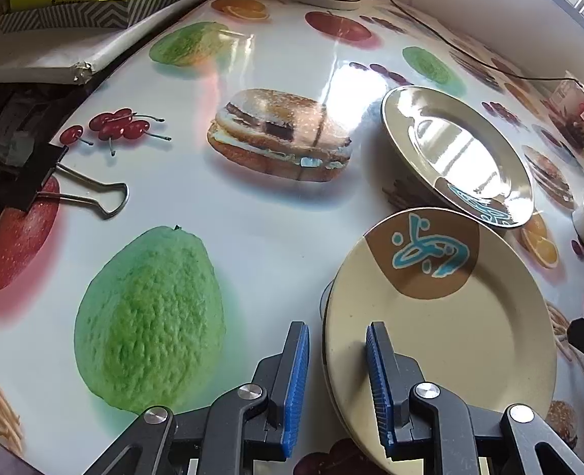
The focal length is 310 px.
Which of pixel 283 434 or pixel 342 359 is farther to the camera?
pixel 342 359

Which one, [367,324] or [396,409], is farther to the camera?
[367,324]

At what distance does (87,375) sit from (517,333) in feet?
0.745

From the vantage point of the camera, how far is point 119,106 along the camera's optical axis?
0.605 ft

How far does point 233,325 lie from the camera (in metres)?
0.134

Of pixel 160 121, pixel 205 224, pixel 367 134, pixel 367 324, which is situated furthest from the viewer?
pixel 367 134

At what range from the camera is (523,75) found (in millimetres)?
468

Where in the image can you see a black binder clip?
[63,186]

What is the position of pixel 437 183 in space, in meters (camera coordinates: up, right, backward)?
(0.035, 0.090, -0.178)

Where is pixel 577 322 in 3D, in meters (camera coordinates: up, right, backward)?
(-0.050, 0.171, -0.124)

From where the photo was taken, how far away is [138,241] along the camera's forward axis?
0.471 feet

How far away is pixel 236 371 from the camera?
0.124 metres

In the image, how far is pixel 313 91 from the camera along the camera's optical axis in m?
0.225

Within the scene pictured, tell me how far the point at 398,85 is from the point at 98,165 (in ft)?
0.858

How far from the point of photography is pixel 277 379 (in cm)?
8.3

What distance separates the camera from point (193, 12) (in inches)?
10.61

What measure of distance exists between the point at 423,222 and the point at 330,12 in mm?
339

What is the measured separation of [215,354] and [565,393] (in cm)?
23.9
